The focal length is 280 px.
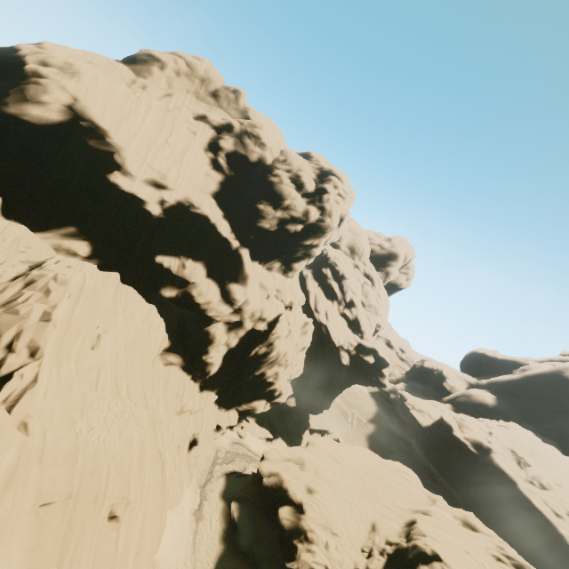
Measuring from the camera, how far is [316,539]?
20.2 meters

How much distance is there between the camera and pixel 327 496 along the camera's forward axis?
23938mm

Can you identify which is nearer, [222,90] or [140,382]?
[140,382]

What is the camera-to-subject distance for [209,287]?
31.0 meters

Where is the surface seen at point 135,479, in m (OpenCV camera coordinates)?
(-7.13, 9.34, 13.62)

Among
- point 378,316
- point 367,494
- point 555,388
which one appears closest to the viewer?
point 367,494

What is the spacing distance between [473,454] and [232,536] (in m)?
43.9

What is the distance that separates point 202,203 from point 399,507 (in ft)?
116

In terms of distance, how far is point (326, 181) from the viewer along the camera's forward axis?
38.8 m

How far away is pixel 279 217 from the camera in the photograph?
34.5m

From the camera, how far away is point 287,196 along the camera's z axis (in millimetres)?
34875

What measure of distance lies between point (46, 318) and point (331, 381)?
46.1 metres

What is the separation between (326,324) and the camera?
51656mm

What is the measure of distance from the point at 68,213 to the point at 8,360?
1768 cm

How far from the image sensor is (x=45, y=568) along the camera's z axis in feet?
29.3

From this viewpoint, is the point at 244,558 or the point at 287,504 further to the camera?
the point at 287,504

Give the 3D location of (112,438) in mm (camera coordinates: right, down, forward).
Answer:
(-8395, 7527, 13883)

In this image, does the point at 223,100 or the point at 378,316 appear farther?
the point at 378,316

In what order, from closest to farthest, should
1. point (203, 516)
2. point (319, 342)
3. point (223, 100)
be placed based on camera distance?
point (203, 516) → point (223, 100) → point (319, 342)

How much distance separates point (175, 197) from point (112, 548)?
91.1ft

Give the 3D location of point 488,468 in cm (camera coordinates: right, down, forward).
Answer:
(3286, 2971, 4581)

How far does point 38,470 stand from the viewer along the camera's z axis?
31.7 feet

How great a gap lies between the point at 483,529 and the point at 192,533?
22902 millimetres
